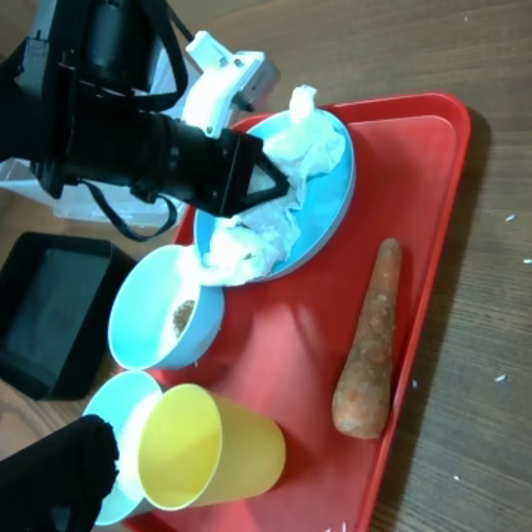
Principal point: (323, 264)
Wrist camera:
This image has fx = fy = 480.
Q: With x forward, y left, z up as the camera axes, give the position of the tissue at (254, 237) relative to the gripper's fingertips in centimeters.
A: 29.4, 5.5, 5.7
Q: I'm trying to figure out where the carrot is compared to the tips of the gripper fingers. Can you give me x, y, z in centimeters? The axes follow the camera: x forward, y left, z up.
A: 20.8, -2.5, -4.6
